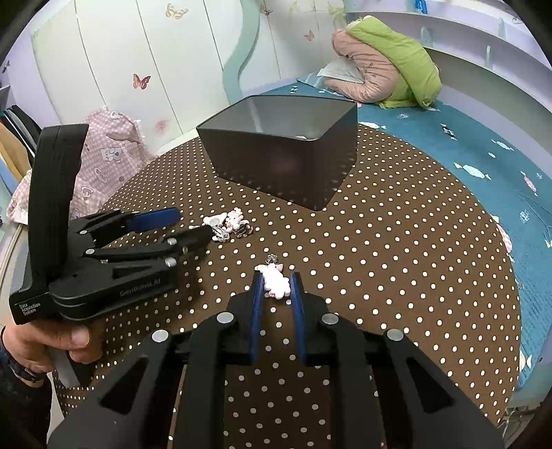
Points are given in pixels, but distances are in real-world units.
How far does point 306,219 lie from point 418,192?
116 mm

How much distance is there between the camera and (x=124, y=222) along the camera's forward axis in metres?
0.160

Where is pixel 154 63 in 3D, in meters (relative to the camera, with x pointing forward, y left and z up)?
(0.865, 0.744, 0.995)

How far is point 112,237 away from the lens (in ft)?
0.492

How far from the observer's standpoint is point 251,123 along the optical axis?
0.170 meters

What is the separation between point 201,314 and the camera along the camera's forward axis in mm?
143

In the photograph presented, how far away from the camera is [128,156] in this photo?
0.845 metres

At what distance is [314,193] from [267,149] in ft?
0.168

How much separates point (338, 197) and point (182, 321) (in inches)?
6.72

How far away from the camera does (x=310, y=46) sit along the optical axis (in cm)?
118.7

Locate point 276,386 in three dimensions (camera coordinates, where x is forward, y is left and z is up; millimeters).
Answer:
(101, -1, -97)

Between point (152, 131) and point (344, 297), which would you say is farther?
point (152, 131)

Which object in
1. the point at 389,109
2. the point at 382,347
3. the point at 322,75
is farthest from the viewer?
the point at 322,75

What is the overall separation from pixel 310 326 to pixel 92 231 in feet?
0.573

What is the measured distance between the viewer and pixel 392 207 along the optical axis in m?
0.168

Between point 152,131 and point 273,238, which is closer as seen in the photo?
point 273,238

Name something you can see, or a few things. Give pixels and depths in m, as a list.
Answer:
- brown polka-dot tablecloth (397,248): 0.143 m
- glossy pale-pink cartoon-figure charm (275,282): 0.131 m
- open dark grey metal box (286,169): 0.167 m

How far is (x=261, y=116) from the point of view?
0.590 ft
